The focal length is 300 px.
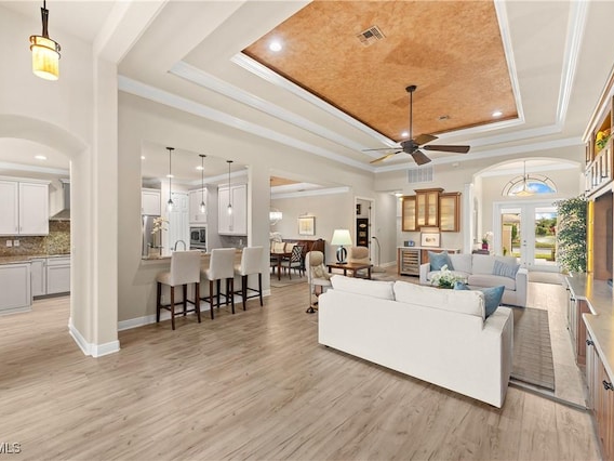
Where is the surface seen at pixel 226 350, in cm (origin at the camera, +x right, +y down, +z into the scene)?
(-95, 139, 343)

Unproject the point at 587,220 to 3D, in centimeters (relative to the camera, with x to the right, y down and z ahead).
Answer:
(385, -14, 431)

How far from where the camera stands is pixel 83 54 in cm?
312

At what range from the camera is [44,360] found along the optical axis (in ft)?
9.95

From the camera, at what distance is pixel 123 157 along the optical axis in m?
3.92

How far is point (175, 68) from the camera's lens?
12.1 ft

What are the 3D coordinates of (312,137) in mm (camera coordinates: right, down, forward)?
(107, -1942, 6273)

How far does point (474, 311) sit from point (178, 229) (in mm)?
7920

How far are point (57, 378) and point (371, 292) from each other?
3.16 meters

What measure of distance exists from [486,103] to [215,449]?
232 inches

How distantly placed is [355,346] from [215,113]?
4124 mm

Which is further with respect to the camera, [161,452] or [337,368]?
[337,368]

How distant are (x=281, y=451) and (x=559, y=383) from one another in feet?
8.72

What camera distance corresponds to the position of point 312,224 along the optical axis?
421 inches

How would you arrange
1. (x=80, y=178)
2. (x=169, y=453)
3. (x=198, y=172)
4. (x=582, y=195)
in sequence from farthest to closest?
(x=198, y=172) → (x=582, y=195) → (x=80, y=178) → (x=169, y=453)

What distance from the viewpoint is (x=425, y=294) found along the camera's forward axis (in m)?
2.83

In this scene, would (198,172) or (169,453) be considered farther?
(198,172)

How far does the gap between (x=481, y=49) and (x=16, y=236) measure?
27.4ft

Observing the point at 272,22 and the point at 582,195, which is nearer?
the point at 272,22

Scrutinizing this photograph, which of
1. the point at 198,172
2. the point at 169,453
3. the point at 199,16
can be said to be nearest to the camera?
the point at 169,453

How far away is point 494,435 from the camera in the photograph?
2.13 meters

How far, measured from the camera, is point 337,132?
618cm

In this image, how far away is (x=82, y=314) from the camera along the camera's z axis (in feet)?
11.4
